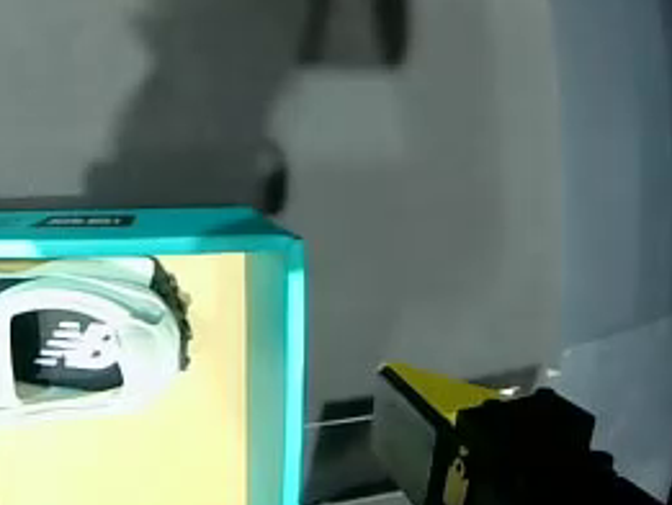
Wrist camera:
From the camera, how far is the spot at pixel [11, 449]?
Approximately 0.355 m.

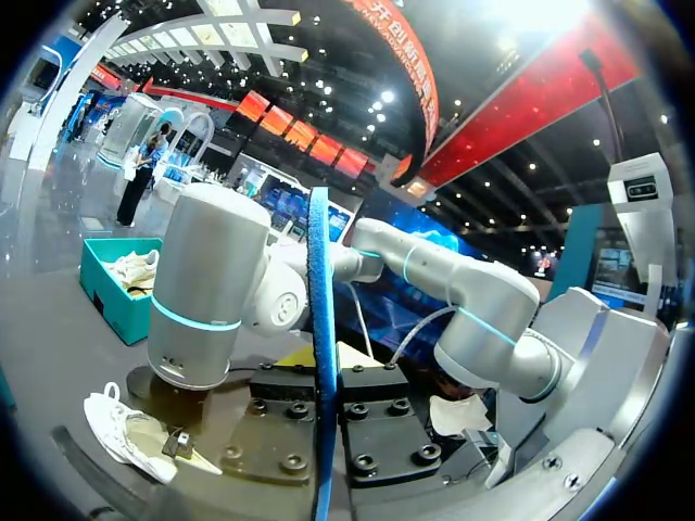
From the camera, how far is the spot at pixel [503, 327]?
Approximately 0.248 m.

